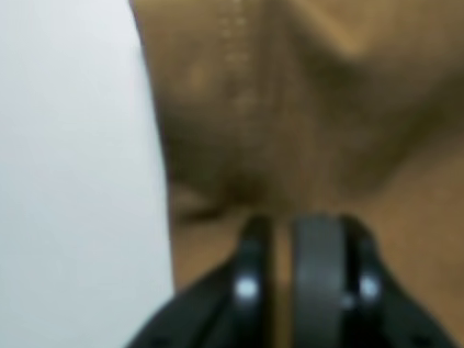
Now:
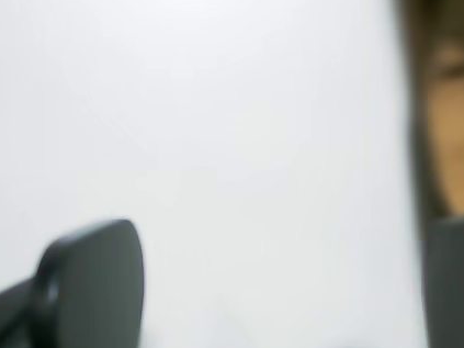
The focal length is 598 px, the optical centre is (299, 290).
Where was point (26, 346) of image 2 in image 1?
on the gripper
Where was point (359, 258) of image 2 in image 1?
out of view
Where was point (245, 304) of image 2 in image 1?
out of view
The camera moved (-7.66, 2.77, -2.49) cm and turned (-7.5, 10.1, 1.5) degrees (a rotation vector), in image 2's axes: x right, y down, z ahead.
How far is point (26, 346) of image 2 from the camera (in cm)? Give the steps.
Same point in image 1: it moves with the camera, so can't triangulate
Estimated depth ≈ 8.0 cm
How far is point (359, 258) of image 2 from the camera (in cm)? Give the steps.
Same point in image 1: out of view, so can't triangulate
Estimated depth ≈ 15.7 cm
